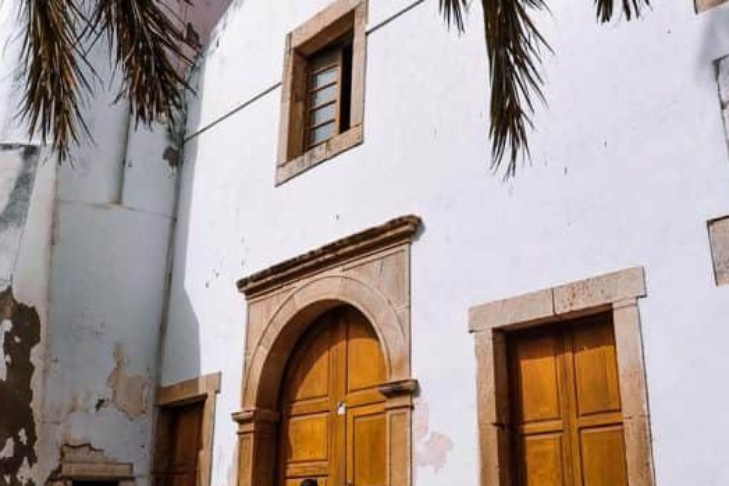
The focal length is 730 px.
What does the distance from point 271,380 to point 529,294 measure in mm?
2666

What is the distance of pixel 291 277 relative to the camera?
6151 millimetres

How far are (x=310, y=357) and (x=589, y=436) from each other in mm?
2752

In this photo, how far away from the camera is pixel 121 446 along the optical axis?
7.16m

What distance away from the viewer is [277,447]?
6093 mm

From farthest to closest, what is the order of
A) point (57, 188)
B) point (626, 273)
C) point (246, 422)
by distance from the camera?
point (57, 188) > point (246, 422) > point (626, 273)

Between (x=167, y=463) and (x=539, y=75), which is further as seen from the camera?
(x=167, y=463)

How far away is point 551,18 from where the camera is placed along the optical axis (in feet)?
16.1

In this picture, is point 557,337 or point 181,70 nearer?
point 557,337

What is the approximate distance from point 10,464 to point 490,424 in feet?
14.1

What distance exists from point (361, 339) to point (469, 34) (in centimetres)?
243

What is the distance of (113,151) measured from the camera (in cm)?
819

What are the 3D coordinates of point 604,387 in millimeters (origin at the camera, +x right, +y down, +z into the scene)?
(1370, 829, 3955)

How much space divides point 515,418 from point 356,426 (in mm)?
1535

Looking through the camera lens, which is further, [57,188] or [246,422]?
[57,188]

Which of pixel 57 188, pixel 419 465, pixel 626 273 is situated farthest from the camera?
pixel 57 188

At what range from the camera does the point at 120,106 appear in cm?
860

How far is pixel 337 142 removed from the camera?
246 inches

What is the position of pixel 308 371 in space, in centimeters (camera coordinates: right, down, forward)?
(-44, 106, 609)

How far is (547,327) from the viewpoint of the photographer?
4334 millimetres

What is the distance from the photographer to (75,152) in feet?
26.4

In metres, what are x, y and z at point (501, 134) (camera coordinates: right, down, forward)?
(0.65, -0.51, 3.40)

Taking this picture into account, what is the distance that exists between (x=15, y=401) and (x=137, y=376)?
1.07 meters
